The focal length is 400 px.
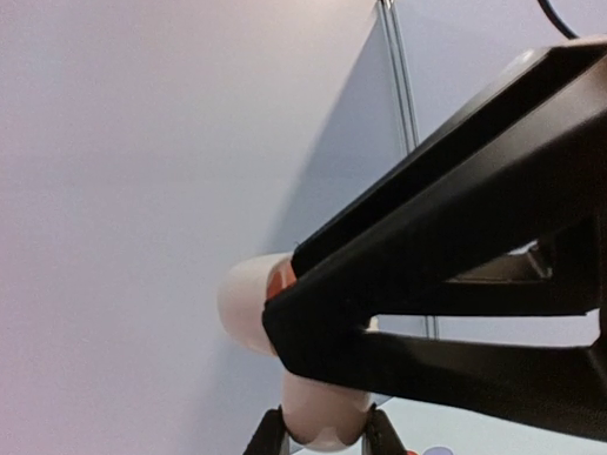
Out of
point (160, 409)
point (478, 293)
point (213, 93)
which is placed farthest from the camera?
point (213, 93)

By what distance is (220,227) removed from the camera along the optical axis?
587 mm

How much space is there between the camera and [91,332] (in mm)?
452

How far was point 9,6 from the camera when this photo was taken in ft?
1.240

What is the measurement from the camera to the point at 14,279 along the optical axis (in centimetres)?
39.5

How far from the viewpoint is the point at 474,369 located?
0.062 meters

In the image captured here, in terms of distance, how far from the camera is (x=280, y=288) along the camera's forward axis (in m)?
0.086

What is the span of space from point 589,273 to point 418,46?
924mm

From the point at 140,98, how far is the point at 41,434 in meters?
0.468

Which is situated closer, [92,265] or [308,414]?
[308,414]

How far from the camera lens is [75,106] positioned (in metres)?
0.450

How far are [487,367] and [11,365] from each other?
1.709 feet

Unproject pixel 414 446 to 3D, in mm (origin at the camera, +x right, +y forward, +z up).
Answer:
(183, 591, -370)

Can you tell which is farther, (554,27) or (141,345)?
(554,27)

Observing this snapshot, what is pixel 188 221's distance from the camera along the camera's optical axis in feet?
1.814

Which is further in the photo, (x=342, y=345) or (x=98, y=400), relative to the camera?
(x=98, y=400)

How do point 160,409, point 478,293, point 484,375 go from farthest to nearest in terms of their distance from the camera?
point 160,409, point 478,293, point 484,375

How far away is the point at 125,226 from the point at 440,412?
64.0 centimetres

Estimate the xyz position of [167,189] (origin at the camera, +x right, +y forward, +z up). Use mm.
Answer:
(-189, 534, 51)

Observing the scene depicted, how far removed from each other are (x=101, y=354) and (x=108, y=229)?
0.529 feet

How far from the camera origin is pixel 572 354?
0.192 ft

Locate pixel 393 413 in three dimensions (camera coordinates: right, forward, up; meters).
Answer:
(0.174, 0.723, -0.369)

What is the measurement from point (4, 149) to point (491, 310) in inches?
20.58
